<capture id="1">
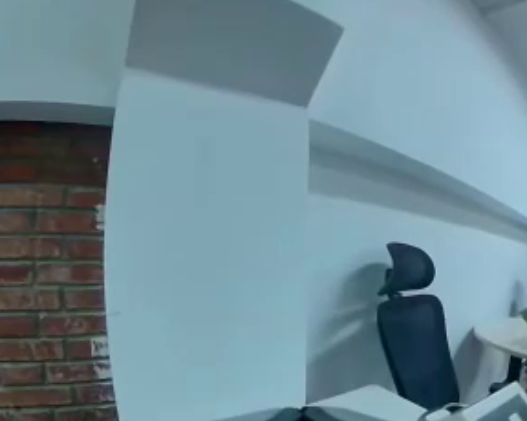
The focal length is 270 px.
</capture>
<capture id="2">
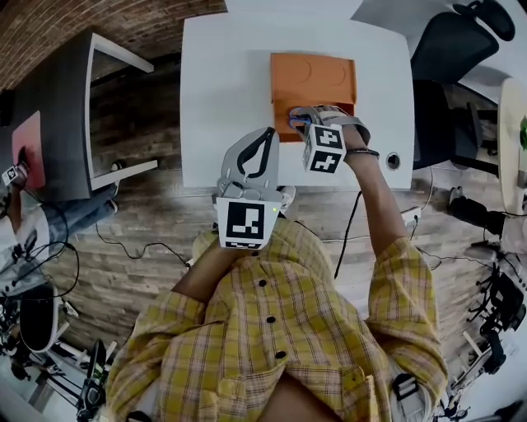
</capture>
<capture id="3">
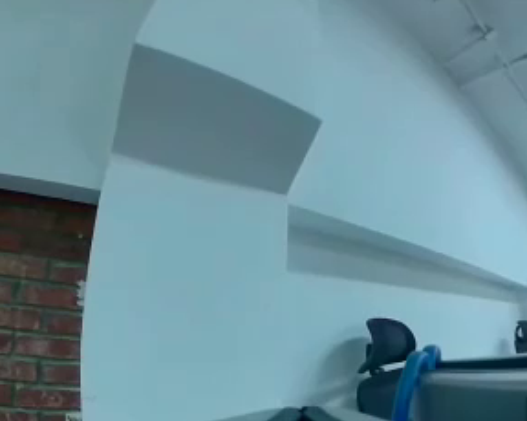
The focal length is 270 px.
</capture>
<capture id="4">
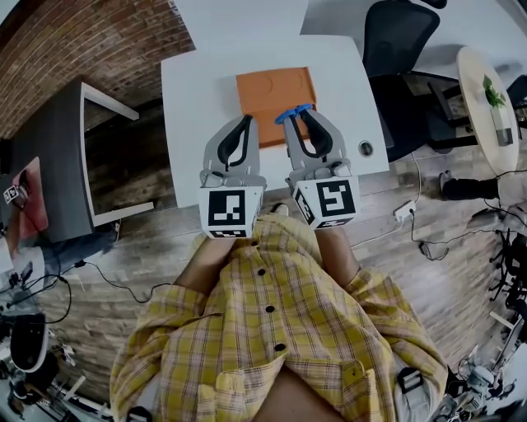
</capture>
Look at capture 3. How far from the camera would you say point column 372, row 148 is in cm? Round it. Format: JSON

{"result_cm": 102}

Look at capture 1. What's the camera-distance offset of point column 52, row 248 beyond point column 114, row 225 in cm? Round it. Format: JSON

{"result_cm": 10}

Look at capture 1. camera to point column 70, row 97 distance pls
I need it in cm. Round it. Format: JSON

{"result_cm": 52}

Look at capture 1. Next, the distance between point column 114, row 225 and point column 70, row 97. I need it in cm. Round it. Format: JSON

{"result_cm": 29}

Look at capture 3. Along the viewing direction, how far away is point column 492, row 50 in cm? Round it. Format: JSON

{"result_cm": 157}

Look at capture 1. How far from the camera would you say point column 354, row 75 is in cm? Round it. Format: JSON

{"result_cm": 82}

